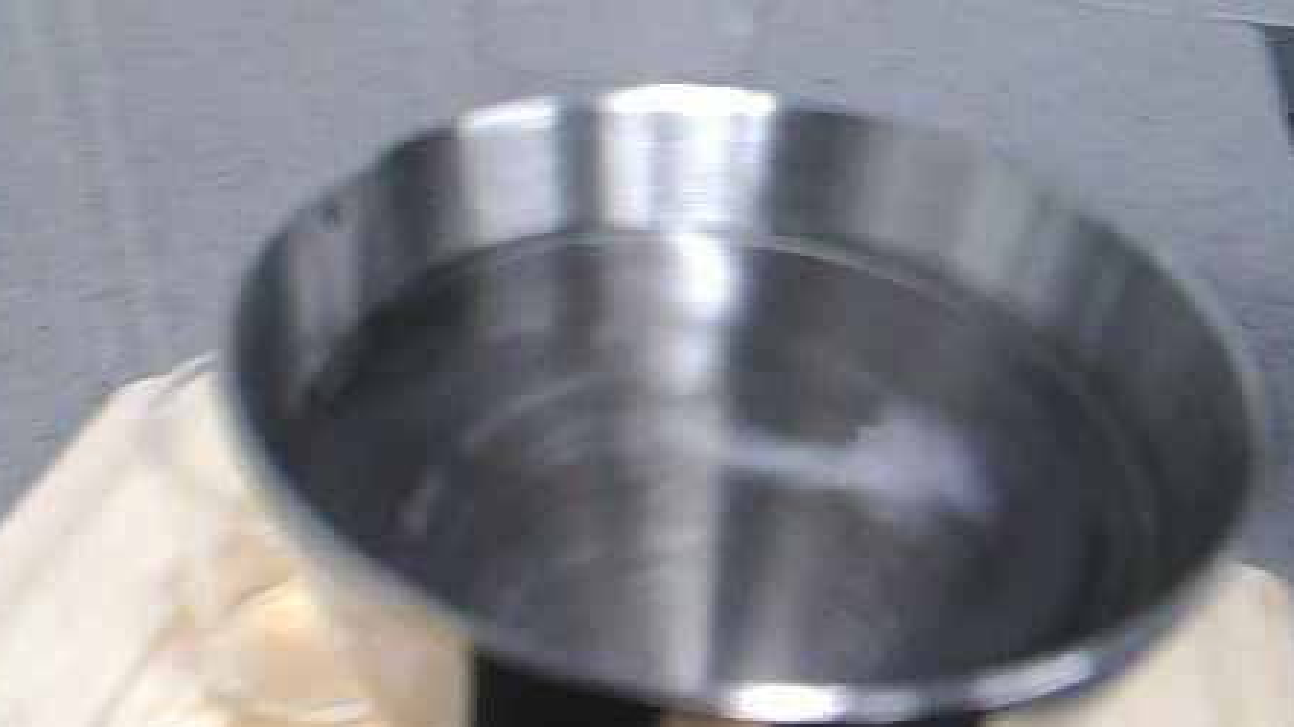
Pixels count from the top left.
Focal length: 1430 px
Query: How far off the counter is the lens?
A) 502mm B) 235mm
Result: B) 235mm
